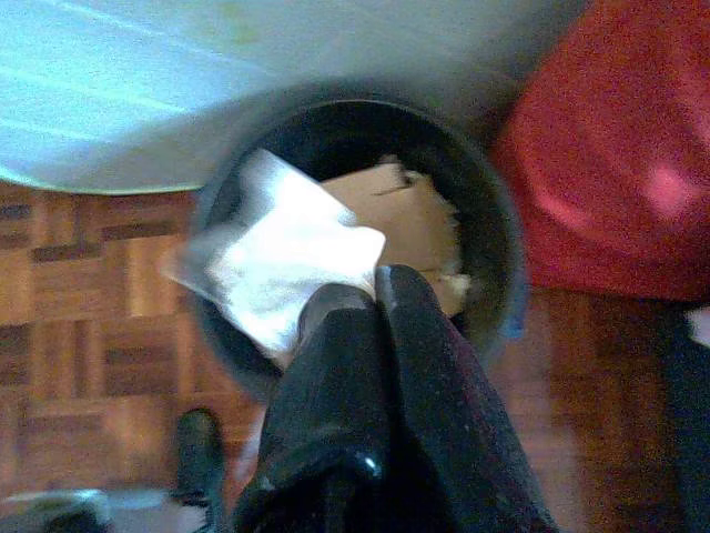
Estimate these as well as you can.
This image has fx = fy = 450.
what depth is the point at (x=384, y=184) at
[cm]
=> It's roughly 47.4 cm from the lens.
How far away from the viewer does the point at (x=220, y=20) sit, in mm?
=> The depth is 350 mm.
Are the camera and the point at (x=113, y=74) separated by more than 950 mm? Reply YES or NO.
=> NO
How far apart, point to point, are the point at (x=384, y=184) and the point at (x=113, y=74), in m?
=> I get 0.276 m.
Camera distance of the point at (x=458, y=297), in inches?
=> I'd say 19.2 in.
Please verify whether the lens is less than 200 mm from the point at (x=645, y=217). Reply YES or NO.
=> NO
